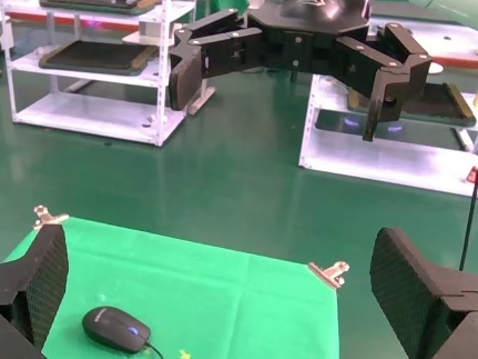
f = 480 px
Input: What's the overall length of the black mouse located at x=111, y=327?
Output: approx. 0.096 m
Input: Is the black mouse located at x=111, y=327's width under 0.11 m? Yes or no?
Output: yes
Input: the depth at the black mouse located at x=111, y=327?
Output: approx. 0.698 m
